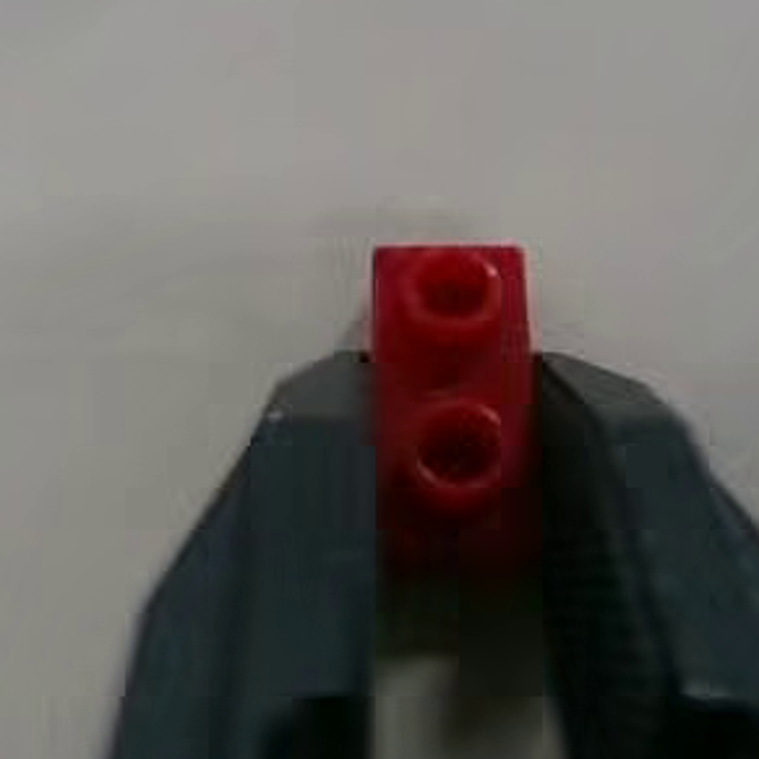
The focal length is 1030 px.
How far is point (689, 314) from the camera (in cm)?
10.1
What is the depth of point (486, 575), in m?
0.093
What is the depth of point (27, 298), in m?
0.113
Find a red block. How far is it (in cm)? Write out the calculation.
Pixel: (447, 309)
Endpoints: (447, 247), (458, 576)
Size in pixels = sqrt((458 - 447)^2 + (576 - 247)^2) = 329 px
Physical size: about 3.0 cm
Distance from the camera = focal length * physical size / size in pixels = 1030 * 3.0 / 329 = 9.4 cm
